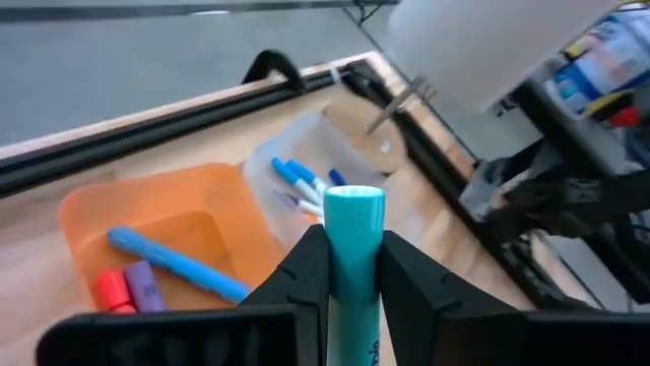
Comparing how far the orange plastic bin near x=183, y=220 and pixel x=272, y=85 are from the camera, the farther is pixel x=272, y=85.
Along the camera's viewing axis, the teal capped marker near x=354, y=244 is 9 cm out.
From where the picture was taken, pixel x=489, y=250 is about 54 cm away.
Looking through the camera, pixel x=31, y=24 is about 119 cm away.
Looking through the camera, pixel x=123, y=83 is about 127 cm away.
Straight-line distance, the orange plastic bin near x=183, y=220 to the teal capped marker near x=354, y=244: 25 cm.
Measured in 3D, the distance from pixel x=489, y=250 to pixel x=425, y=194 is 15 cm.
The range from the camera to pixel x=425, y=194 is 53 cm.
